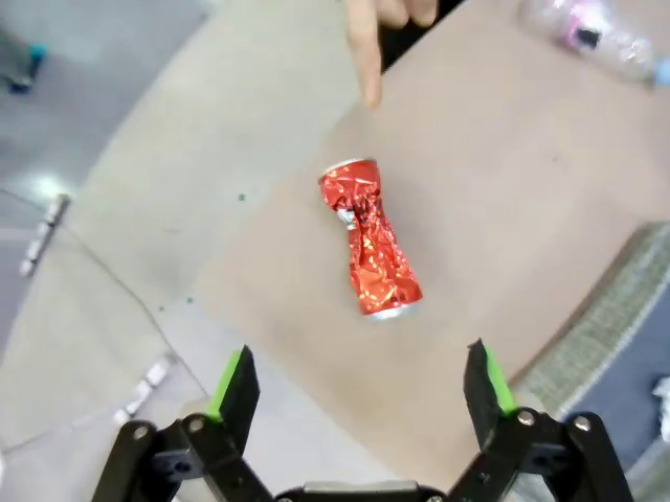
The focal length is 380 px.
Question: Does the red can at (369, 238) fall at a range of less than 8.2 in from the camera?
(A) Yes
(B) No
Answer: B

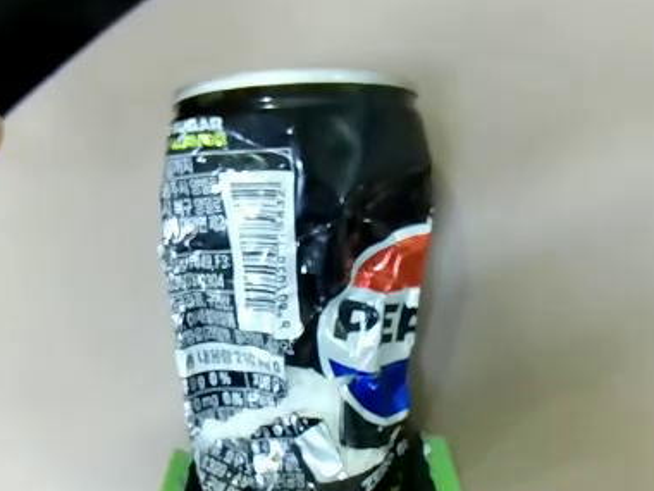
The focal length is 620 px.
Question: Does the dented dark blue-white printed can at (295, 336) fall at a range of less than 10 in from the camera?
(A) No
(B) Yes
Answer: B

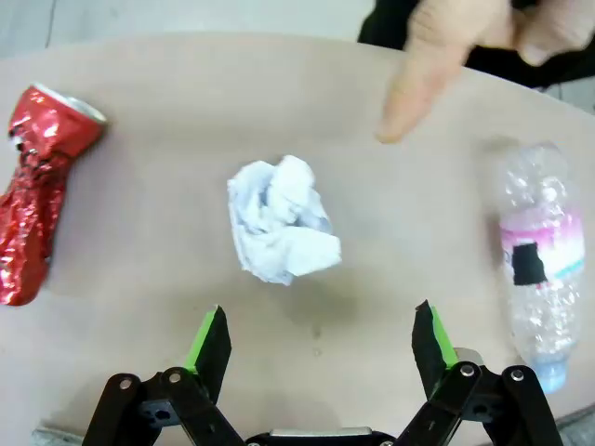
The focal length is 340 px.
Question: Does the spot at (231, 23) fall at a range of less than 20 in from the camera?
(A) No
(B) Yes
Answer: A

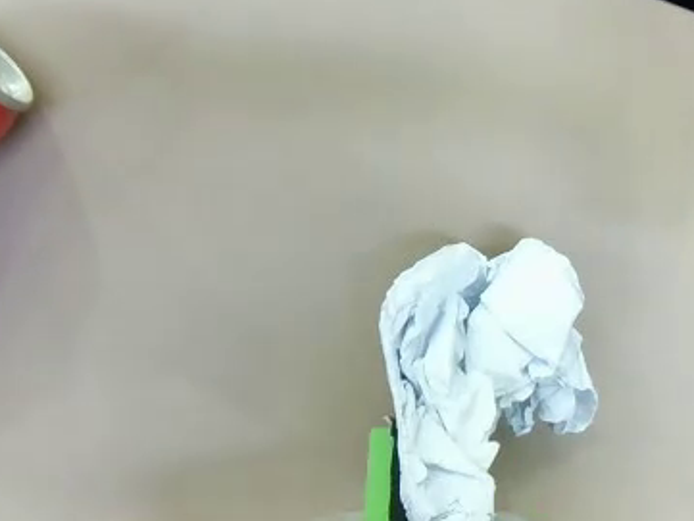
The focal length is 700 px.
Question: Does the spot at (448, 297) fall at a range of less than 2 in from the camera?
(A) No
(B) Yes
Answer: A

